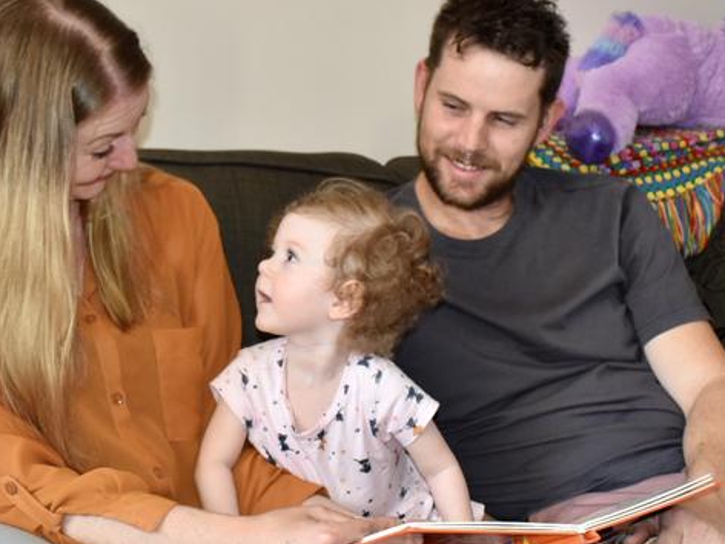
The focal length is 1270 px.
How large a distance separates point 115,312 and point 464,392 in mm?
578

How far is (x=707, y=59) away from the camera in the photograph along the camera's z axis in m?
2.67

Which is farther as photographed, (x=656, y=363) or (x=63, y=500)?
(x=656, y=363)

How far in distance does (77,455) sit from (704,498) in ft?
2.80

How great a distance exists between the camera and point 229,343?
1914mm

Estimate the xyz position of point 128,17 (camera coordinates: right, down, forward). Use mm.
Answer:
(-435, -472, 2353)

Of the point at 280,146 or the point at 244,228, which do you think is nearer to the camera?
the point at 244,228

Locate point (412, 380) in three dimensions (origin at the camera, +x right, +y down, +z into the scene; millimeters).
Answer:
(76, 166, 1952)

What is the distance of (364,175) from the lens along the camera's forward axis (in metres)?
2.30

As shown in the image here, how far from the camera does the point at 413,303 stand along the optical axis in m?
1.86

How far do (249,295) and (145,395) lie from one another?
38 cm

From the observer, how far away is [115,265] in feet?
5.71

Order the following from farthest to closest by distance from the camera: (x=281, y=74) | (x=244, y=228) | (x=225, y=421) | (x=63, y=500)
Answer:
(x=281, y=74) → (x=244, y=228) → (x=225, y=421) → (x=63, y=500)

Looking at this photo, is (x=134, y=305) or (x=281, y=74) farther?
(x=281, y=74)

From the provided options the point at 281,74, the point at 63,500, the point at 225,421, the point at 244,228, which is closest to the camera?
the point at 63,500

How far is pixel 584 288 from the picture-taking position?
2039 millimetres

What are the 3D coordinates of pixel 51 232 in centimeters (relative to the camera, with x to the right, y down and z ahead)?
(-39, -5, 160)

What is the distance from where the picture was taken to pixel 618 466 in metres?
1.93

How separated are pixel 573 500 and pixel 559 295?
0.33 metres

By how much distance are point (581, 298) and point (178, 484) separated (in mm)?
703

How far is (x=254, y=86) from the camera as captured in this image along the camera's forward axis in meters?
2.50

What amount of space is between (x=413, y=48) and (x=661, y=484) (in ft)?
3.75

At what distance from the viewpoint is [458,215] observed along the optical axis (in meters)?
2.06
